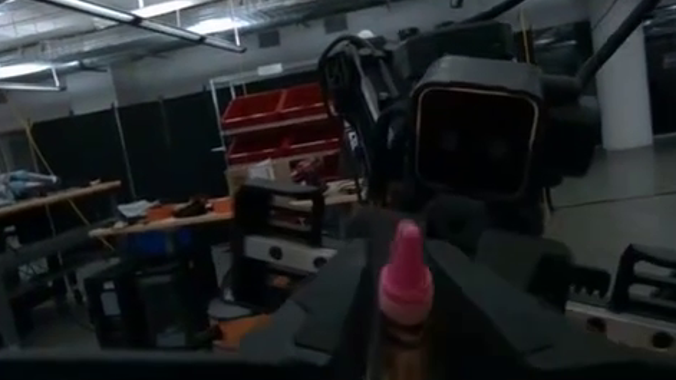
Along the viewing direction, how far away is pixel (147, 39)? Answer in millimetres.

Roughly 5098 millimetres

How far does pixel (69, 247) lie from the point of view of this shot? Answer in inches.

Roughly 134.6 inches

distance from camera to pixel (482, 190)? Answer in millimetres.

Roughly 180 millimetres

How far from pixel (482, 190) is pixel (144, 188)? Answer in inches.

Roughly 190.8 inches

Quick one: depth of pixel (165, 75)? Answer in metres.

Roughly 5.224 metres

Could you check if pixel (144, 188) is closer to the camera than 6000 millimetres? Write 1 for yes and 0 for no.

1

